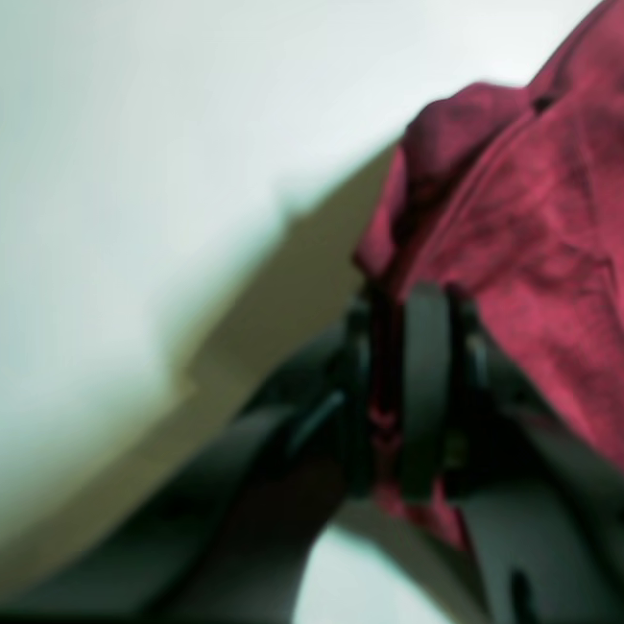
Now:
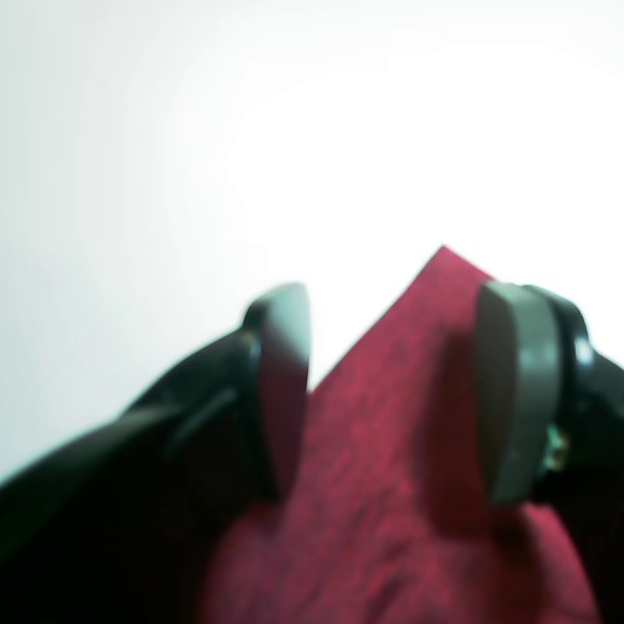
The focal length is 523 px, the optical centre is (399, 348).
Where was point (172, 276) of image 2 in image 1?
[505, 67]
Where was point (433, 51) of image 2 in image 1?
out of view
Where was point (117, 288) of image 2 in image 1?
[467, 58]
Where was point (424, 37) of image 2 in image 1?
out of view
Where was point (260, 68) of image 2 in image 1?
out of view
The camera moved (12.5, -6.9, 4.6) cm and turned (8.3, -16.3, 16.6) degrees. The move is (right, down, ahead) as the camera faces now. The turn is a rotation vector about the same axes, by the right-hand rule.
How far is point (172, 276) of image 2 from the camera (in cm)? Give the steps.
Match in image 1: (505, 67)
Lens distortion: small
Without the rotation = (505, 67) rotated by (-8.3, 16.3, -16.6) degrees = (579, 101)
Parallax in x = 579 - 172 = 407 px
Pixels from centre = 579 - 399 = 180 px
Depth = (focal length · move right - pixels from centre · move ahead) / parallax = (523 · 12.5 - 180 · 4.6) / 407 = (6537.5 - 828) / 407 = 5709.5 / 407 = 14.0 cm
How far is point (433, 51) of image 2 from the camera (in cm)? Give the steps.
Match in image 1: out of view, so can't triangulate
Depth ≈ 15.5 cm
